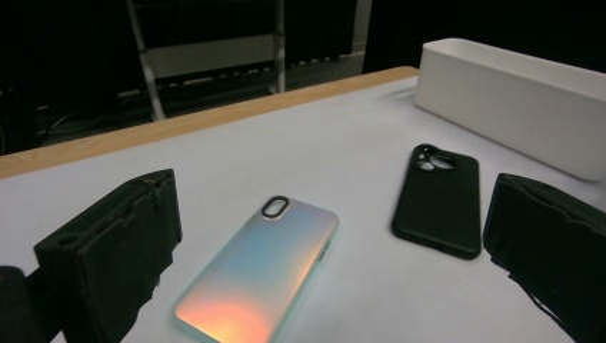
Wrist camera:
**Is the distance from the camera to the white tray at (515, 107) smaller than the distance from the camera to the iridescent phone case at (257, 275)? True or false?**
False.

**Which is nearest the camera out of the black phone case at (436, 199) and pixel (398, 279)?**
Pixel (398, 279), it seems.

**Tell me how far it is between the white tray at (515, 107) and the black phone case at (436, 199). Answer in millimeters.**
I'd say 182 millimeters.

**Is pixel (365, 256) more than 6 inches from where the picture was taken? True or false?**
True.

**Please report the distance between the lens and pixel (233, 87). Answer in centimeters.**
I'd estimate 210.6 centimeters.

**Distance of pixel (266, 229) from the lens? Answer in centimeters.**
It's 27.2 centimeters away.

